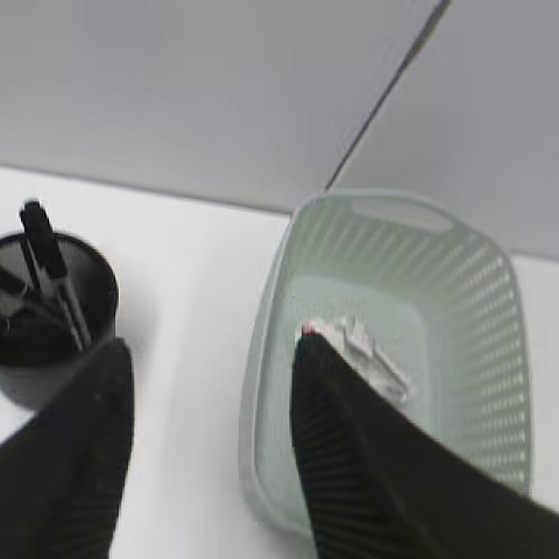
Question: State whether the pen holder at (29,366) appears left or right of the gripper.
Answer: Left

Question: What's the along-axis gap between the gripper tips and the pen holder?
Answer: 0.132 meters

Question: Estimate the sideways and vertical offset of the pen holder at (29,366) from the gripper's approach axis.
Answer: 0.088 meters to the left, 0.088 meters down

